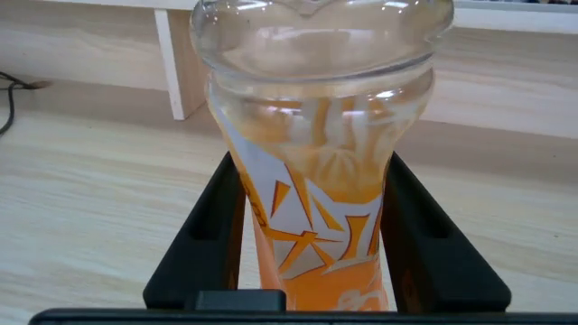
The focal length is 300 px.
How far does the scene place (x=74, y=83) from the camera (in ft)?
1.89

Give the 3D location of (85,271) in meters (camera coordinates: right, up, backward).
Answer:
(-0.161, -0.087, -0.229)

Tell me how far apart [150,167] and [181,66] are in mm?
179

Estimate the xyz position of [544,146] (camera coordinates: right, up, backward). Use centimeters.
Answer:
(35.5, 2.0, -41.1)

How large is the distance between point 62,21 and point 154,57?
18.3 cm

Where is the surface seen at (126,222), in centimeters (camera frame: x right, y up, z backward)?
(-15.2, -5.8, -27.3)

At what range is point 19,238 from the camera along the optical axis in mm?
256

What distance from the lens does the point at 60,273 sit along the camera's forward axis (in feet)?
0.74

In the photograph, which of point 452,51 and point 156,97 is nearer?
point 452,51

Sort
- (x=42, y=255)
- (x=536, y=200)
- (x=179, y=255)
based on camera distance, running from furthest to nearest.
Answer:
(x=536, y=200) > (x=42, y=255) > (x=179, y=255)

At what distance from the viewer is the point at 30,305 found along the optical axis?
0.21 meters

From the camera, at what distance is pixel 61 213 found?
0.28m

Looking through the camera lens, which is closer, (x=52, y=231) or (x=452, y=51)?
(x=52, y=231)

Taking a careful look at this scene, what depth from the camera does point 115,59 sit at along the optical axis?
21.08 inches

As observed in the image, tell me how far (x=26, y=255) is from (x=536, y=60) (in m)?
0.59

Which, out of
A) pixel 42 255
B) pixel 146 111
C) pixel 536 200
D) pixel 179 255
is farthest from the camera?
pixel 146 111

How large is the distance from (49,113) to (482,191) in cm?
63.0

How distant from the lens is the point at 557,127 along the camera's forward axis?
42.9cm

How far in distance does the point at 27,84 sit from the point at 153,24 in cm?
31.1

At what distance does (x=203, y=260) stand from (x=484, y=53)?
450 millimetres

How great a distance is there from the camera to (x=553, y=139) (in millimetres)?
428

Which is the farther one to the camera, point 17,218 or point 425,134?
point 425,134

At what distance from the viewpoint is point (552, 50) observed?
37.3cm
